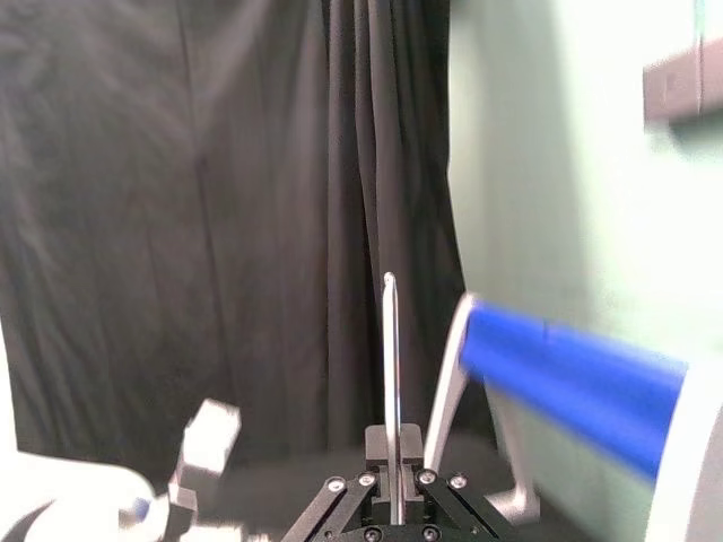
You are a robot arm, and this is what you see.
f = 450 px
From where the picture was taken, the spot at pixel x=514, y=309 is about 1118 millimeters away.
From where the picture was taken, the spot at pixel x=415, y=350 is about 957 millimeters away.
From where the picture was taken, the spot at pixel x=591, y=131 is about 805 millimeters away.
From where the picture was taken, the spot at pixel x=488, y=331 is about 459 millimeters away.
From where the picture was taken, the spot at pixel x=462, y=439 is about 754 millimeters away.
